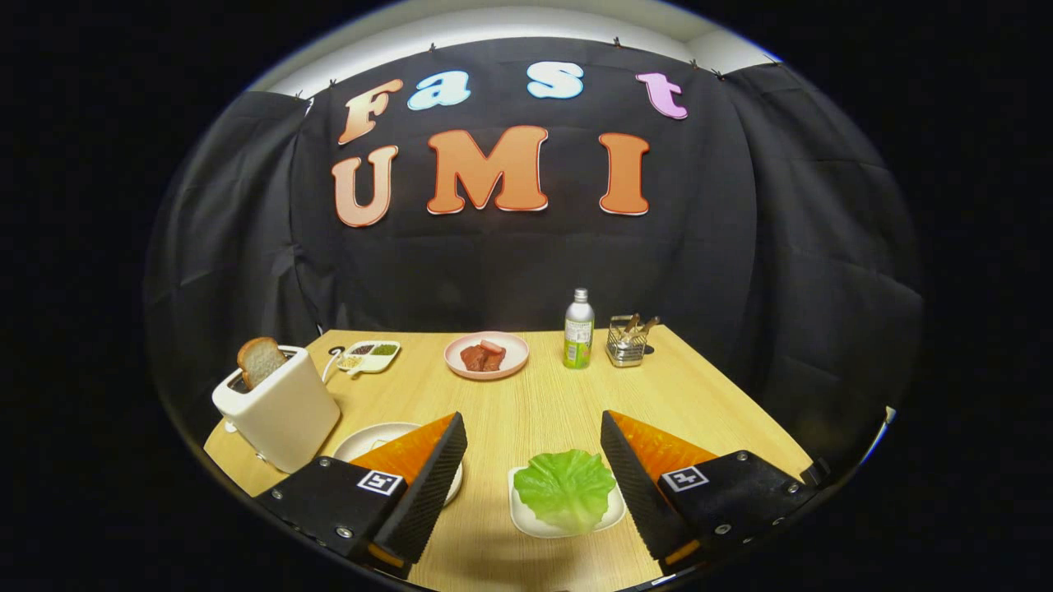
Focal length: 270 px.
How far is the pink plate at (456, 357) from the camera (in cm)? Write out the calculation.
True size ≈ 20.7 cm
Opposite edges: (444, 355), (528, 355)
Size in pixels = 528 - 444 = 84 px
Distance = focal length · true size / size in pixels = 270 · 20.7 / 84 = 66.5 cm
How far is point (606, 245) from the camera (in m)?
0.78
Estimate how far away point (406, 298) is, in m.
0.90
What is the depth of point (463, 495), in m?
0.27
